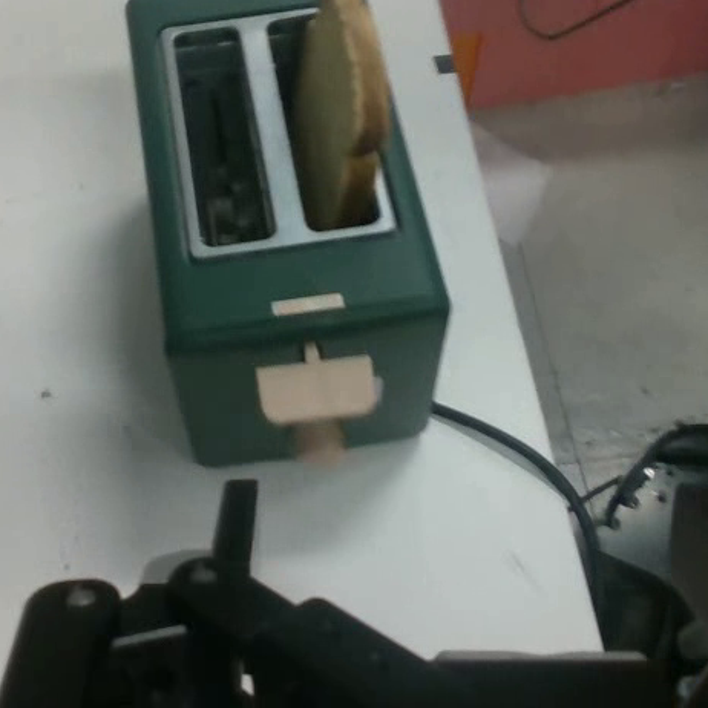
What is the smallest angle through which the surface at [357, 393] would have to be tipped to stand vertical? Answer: 87 deg
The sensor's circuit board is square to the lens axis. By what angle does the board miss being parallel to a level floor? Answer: 27 deg
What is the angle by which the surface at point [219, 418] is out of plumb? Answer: 1 deg
